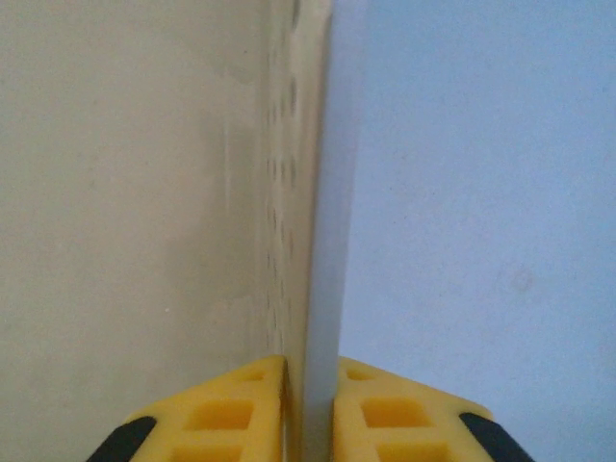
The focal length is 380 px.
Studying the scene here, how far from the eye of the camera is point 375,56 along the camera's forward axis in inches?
5.31

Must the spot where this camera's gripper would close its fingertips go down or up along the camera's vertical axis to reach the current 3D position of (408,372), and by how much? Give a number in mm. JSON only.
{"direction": "down", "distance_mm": 26}

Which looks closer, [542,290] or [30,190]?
[30,190]

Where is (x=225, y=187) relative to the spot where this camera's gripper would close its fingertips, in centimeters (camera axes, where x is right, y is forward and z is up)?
(-2.9, 4.5, 5.2)

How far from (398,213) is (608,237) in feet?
0.312

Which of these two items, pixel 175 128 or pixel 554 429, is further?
pixel 554 429

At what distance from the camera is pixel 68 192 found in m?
0.132

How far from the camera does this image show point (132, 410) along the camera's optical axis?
153mm

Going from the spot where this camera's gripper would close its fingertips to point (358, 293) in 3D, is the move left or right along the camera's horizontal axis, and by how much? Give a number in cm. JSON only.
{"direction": "right", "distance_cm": 2.2}

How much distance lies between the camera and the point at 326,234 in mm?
60

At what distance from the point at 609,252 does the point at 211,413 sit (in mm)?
178

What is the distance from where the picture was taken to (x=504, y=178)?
0.150 m

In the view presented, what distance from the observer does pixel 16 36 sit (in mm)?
121

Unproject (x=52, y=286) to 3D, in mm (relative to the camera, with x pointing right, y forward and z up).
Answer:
(-93, 139, -20)

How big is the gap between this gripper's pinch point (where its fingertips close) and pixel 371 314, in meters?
0.069

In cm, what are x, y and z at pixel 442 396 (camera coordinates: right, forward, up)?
(2.6, 6.9, -3.0)

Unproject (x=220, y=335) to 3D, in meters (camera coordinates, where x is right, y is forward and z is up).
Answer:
(-0.032, 0.150, -0.041)

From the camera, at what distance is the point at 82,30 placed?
122 mm

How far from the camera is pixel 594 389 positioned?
178 mm

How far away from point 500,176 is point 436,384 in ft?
0.308

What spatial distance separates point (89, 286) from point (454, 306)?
146mm

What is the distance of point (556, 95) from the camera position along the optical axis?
0.477 ft

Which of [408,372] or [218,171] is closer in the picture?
[218,171]

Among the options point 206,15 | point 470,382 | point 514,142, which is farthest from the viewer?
point 470,382

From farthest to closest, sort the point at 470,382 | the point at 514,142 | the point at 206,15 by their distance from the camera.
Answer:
the point at 470,382
the point at 514,142
the point at 206,15

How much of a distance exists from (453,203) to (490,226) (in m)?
0.019

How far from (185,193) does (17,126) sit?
0.060 metres
